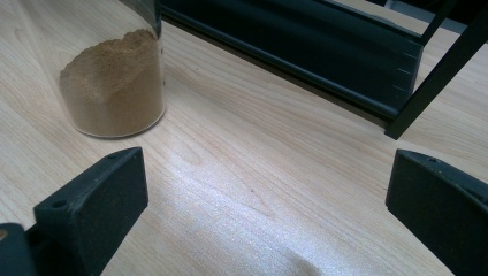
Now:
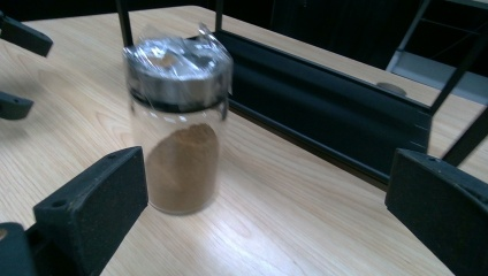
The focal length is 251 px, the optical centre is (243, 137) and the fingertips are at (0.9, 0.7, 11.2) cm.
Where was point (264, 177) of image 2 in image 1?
[224, 102]
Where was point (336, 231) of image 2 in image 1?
[305, 158]
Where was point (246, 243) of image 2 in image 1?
[194, 170]
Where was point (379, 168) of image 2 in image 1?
[364, 93]
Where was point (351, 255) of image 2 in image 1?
[321, 183]
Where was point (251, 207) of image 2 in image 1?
[204, 132]
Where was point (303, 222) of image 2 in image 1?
[266, 148]
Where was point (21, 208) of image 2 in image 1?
out of view
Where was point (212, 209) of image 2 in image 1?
[154, 134]
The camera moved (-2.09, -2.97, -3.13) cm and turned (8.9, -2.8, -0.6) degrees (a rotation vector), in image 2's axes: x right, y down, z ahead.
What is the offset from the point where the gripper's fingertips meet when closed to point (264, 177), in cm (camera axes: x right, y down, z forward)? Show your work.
Match in image 1: (224, 102)
Lens distortion: small
With the camera's turn undone = (224, 102) rotated by (-8.9, 2.8, 0.6) degrees = (237, 141)
Parallax in y = 141 - 177 = -36 px
Pixels from centre = 141 - 137 = 4 px
Depth = (focal length × move down - pixels from centre × move ahead) / parallax = (251 × (-2.97) - 4 × (-3.13)) / (-36) = (-745.47 - (-12.52)) / (-36) = -732.95 / (-36) = 20.4 cm
Right of the camera = (x - centre x) × depth / focal length = (264 - 243) × 20.4 / 251 = 1.7 cm
Down from the camera = (y - centre y) × depth / focal length = (177 - 137) × 20.4 / 251 = 3.3 cm
From the fingertips = (right, down, depth) - fingertips = (1.7, 3.3, 20.4) - (0.9, 0.7, 11.2) = (0.8, 2.6, 9.2) cm
If I closed now, would that point be between the fingertips? no
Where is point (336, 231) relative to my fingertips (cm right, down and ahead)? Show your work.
Match in image 1: (305, 158)
Lens distortion: small
With the camera's turn undone = (305, 158) rotated by (-8.9, 2.8, 0.6) degrees = (320, 199)
Parallax in y = 199 - 231 = -32 px
Pixels from centre = 199 - 137 = 62 px
Depth = (focal length × move down - pixels from centre × move ahead) / parallax = (251 × (-2.97) - 62 × (-3.13)) / (-32) = (-745.47 - (-194.06)) / (-32) = -551.41 / (-32) = 17.2 cm
Right of the camera = (x - centre x) × depth / focal length = (336 - 243) × 17.2 / 251 = 6.4 cm
Down from the camera = (y - centre y) × depth / focal length = (231 - 137) × 17.2 / 251 = 6.4 cm
From the fingertips = (right, down, depth) - fingertips = (6.4, 6.4, 17.2) - (0.9, 0.7, 11.2) = (5.5, 5.7, 6.0) cm
If I closed now, would that point be between the fingertips? no
